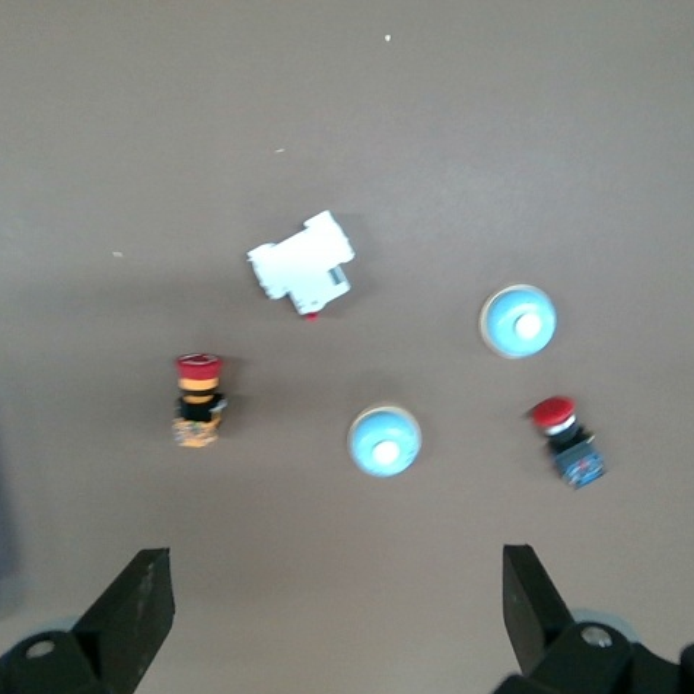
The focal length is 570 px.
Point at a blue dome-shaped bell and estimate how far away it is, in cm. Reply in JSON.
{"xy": [518, 317], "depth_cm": 47.6}
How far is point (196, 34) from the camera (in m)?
0.46
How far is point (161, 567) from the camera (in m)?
0.14
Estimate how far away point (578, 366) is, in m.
0.52
